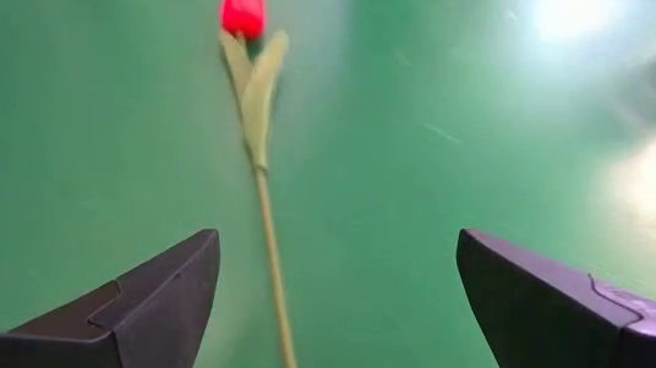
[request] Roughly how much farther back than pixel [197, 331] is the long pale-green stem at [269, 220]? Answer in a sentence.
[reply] Seen from the camera, the long pale-green stem at [269, 220] lies further off than pixel [197, 331] by about 14.7 cm.
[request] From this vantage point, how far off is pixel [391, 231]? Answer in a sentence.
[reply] The distance between the lens and pixel [391, 231] is 24.7 cm.
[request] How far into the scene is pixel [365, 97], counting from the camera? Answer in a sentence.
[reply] Along the camera's viewing axis, pixel [365, 97] is 29.2 cm out.
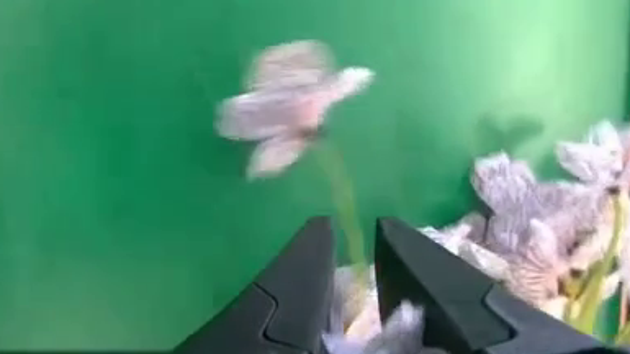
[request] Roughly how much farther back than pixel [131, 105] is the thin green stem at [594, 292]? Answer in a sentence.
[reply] Seen from the camera, the thin green stem at [594, 292] lies further off than pixel [131, 105] by about 2.8 cm.
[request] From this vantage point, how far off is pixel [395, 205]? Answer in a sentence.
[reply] The distance between the lens and pixel [395, 205] is 15.9 cm.
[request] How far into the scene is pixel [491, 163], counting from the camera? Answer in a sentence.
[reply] Along the camera's viewing axis, pixel [491, 163] is 16.5 cm out.
